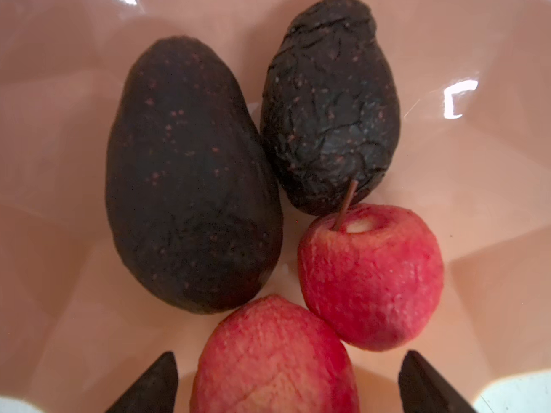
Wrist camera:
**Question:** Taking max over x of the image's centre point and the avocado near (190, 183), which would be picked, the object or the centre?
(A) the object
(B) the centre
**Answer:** B

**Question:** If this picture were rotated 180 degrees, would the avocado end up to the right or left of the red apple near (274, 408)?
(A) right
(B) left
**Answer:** A

